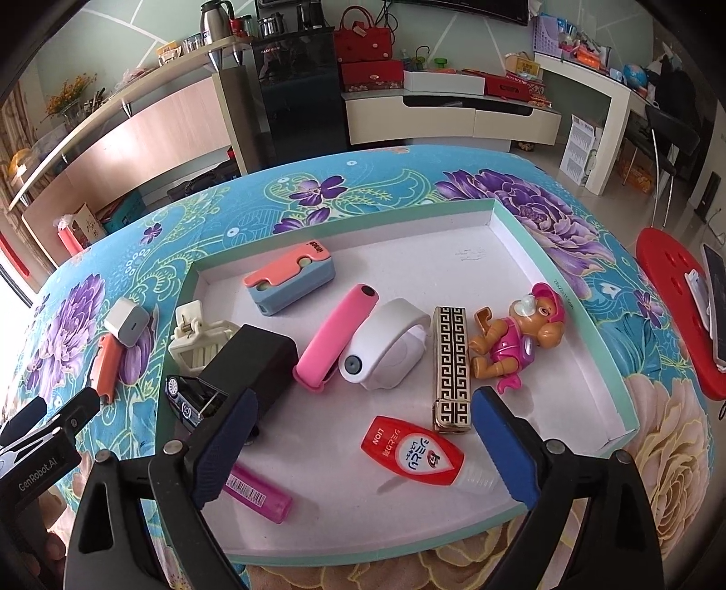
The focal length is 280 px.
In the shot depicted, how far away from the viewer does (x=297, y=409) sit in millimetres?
161

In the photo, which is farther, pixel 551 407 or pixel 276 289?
pixel 276 289

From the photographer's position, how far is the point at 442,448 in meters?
0.123

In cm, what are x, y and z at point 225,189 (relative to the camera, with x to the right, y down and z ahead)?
(-19.2, -17.3, 33.0)

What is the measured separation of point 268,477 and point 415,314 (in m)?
0.128

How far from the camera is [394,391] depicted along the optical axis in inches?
6.39

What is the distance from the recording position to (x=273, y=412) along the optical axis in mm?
161

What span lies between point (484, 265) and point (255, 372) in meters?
0.191

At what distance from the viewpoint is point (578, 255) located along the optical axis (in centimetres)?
21.2

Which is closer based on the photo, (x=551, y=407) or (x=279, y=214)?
(x=551, y=407)

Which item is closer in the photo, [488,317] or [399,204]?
[488,317]

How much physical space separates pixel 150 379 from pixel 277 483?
0.478 feet

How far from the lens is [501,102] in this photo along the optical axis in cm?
100.4

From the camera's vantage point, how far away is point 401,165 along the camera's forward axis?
316 millimetres

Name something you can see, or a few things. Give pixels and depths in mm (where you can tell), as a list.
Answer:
- toy car (184, 404): 136 mm
- patterned case (449, 368): 151 mm
- red stool (675, 279)
- black adapter (247, 363): 143 mm
- magenta lighter (261, 493): 123 mm
- pink band (336, 336)

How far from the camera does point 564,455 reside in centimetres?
5.9

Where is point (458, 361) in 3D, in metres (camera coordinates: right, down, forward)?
(0.056, 0.029, 0.153)

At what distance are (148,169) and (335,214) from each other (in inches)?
58.43
